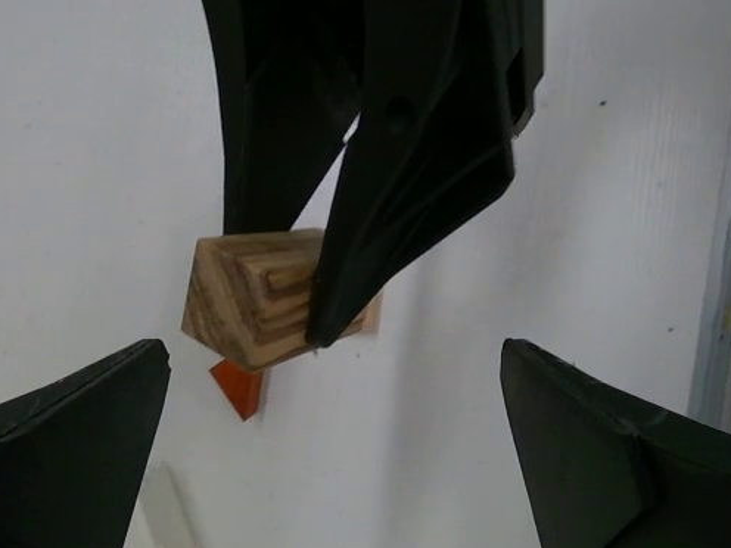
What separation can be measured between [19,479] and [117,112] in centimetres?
38.5

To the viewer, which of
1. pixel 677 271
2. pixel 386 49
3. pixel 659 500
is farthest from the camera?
pixel 677 271

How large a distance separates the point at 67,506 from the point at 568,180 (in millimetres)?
352

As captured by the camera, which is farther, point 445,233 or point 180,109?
point 180,109

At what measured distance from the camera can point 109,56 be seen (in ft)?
1.37

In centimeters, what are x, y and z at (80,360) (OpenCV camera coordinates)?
(-21.1, 6.4, 41.8)

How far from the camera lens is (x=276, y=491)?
0.40m

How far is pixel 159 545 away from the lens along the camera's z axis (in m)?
0.35

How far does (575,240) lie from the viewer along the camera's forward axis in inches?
14.92

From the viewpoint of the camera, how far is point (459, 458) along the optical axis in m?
0.39

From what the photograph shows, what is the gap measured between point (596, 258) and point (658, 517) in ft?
1.07

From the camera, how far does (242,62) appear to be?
0.15 metres

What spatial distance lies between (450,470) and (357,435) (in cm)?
6.7

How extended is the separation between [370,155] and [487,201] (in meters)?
0.06

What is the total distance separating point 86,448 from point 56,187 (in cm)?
37.3

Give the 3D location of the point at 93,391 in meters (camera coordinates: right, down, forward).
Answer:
(-0.053, 0.023, 0.110)

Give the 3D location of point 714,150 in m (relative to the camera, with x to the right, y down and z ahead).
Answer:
(0.221, -0.078, 0.370)

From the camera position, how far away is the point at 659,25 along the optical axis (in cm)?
37.5

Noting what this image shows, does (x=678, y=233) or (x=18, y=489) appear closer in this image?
(x=18, y=489)

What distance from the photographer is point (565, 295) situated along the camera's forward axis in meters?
0.38

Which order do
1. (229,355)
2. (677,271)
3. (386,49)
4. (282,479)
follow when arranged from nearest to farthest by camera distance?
1. (386,49)
2. (229,355)
3. (677,271)
4. (282,479)

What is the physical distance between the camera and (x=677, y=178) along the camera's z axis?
1.222 feet

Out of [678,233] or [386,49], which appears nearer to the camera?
[386,49]
